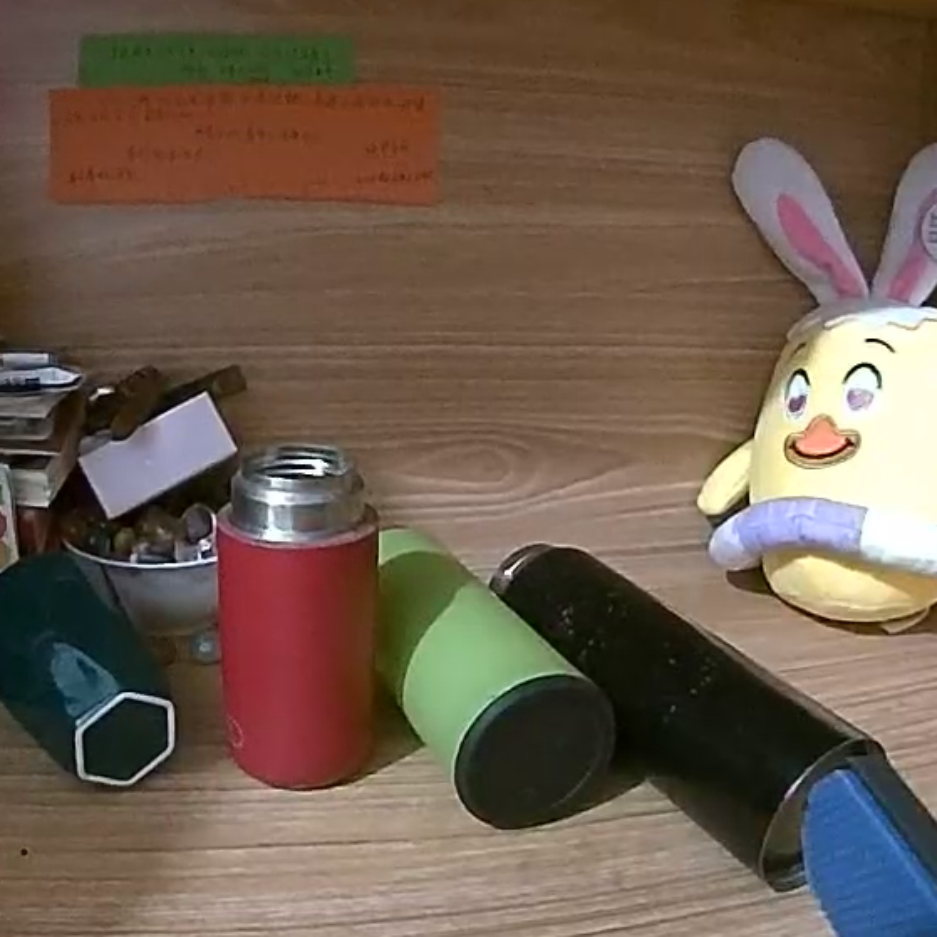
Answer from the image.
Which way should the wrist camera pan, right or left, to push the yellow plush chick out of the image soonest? Left.
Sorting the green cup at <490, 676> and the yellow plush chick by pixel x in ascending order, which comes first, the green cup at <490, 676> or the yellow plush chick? The green cup.
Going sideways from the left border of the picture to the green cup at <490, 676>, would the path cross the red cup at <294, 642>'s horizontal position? Yes.
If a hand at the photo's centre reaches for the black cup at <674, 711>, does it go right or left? Right.
